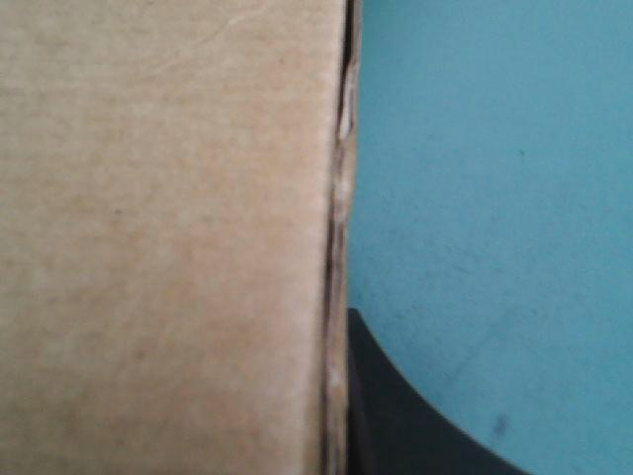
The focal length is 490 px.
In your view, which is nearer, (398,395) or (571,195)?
(398,395)

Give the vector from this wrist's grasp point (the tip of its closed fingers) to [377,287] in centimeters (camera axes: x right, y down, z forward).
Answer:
(3.1, 0.6, 13.5)

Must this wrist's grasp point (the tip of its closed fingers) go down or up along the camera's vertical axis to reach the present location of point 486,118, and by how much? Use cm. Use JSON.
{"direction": "up", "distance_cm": 8.7}

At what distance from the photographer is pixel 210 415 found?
7.6 cm

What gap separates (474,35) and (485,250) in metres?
0.130

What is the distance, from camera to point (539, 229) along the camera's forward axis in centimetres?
25.9

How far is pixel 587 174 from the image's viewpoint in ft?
0.869

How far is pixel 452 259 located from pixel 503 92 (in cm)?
10.3

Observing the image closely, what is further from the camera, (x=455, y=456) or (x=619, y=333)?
(x=619, y=333)

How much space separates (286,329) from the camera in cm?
8.3

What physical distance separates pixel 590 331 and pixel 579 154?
93 millimetres

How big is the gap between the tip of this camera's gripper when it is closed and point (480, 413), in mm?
154

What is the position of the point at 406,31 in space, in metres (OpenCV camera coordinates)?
(0.055, -0.111, 0.297)

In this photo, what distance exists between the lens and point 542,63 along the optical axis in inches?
11.19

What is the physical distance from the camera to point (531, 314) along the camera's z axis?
0.248m

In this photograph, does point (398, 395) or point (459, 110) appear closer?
point (398, 395)

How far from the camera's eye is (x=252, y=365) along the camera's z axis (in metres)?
0.080

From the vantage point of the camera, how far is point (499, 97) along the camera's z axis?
280 millimetres

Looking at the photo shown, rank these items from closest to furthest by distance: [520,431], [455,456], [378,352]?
1. [455,456]
2. [378,352]
3. [520,431]

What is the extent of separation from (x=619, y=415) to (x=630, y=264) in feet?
0.242

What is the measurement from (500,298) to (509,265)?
1.8 centimetres

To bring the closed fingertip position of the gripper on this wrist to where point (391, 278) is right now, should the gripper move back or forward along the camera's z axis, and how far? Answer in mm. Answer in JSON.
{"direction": "forward", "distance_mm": 136}

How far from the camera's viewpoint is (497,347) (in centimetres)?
24.5

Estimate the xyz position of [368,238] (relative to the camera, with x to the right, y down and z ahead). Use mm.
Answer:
(29, 13, 264)

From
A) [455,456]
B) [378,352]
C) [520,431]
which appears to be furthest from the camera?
[520,431]

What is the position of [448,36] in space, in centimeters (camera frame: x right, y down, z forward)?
(7.9, -10.7, 29.4)

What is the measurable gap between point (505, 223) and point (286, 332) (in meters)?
0.208
